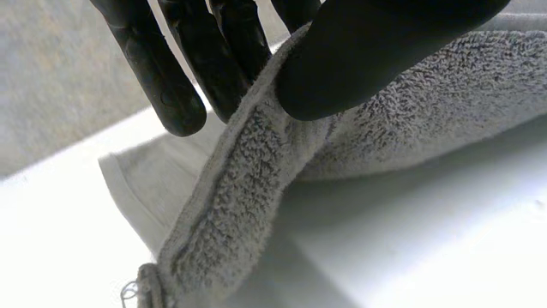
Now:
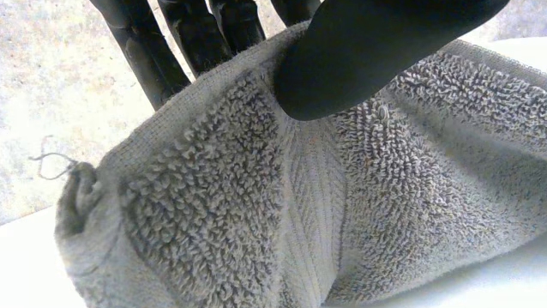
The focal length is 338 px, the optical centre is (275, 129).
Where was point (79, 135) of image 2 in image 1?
[34, 98]
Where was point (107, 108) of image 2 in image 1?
[58, 69]
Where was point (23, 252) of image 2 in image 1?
[0, 210]
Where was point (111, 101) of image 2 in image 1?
[60, 62]
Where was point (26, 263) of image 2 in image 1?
[4, 218]
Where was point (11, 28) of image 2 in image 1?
out of view
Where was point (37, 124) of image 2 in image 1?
out of view
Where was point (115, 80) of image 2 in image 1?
[60, 40]
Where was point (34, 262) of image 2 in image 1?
[12, 216]
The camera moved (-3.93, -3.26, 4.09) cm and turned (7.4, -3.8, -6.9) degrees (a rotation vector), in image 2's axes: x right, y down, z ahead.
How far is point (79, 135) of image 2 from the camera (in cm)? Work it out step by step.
Match in image 1: (34, 98)
Lens distortion: small
Corrected for the turn = (34, 98) rotated by (-7.4, 3.8, 6.9) degrees = (71, 116)
Disparity in y = 116 - 135 = -19 px
Pixels from centre = 116 - 129 = -13 px
Depth = (focal length * move down - pixels from centre * move ahead) / disparity = (338 * (-3.26) - (-13) * 4.09) / (-19) = (-1101.88 - (-53.17)) / (-19) = -1048.71 / (-19) = 55.2 cm
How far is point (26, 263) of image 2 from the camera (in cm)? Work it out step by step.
Match in image 1: (4, 218)
Lens distortion: small
Corrected for the turn = (4, 218) rotated by (-7.4, 3.8, 6.9) degrees = (19, 228)
Disparity in y = 228 - 263 = -35 px
Pixels from centre = 228 - 129 = 99 px
Depth = (focal length * move down - pixels from centre * move ahead) / disparity = (338 * (-3.26) - 99 * 4.09) / (-35) = (-1101.88 - 404.91) / (-35) = -1506.79 / (-35) = 43.1 cm
